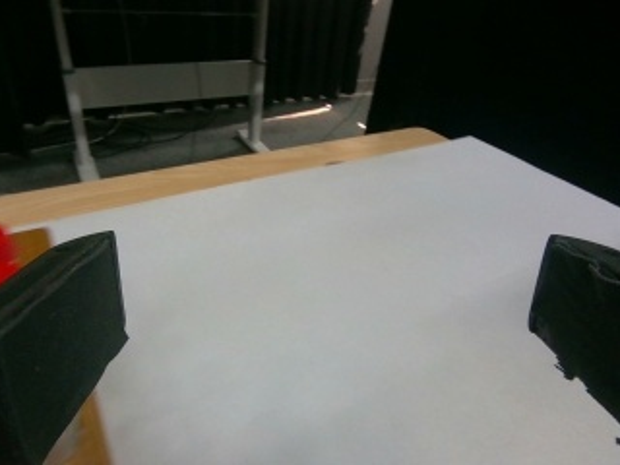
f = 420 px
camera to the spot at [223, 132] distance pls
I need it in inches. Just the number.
83.0
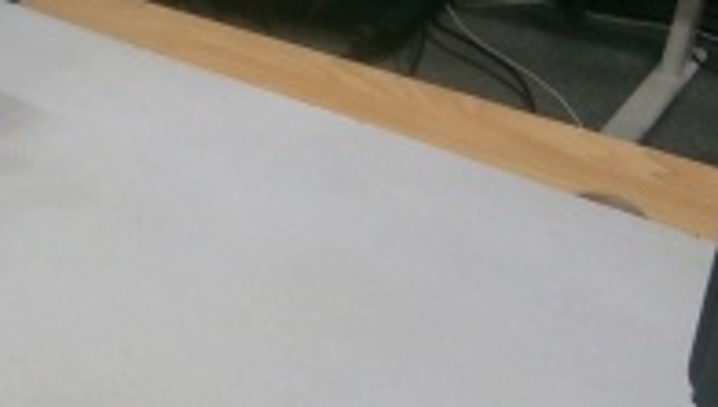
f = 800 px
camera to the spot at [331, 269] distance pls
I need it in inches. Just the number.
16.1
